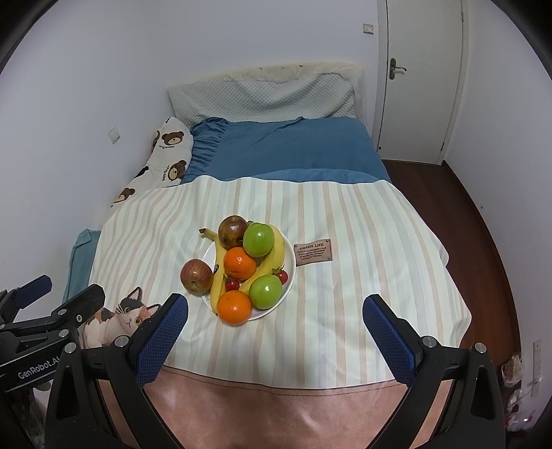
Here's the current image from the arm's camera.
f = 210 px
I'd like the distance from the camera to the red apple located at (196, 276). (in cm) 36.0
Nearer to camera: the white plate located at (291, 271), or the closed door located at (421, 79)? white plate
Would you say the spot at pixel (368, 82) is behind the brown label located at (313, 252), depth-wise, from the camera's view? Yes
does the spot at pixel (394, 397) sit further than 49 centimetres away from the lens No
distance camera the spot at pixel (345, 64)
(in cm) 110.3
